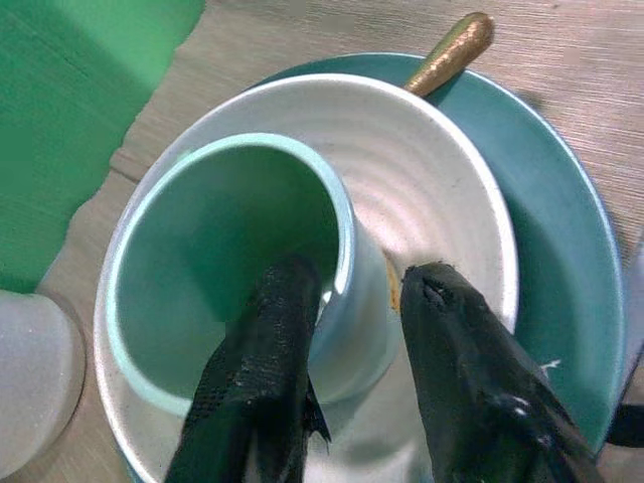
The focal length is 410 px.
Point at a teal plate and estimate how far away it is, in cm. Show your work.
Position in the image: (564, 261)
Edge pixels: (487, 79), (612, 411)
Span in pixels = sqrt((612 - 487)^2 + (411 - 79)^2) = 355 px
Actual span: about 13.0 cm
Depth = focal length * actual span / span in pixels = 410 * 13.0 / 355 = 15.0 cm
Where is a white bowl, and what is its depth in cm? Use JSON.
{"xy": [443, 200], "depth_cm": 14.5}
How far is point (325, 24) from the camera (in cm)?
27.0
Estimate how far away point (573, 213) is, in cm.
14.7
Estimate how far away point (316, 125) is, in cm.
17.3
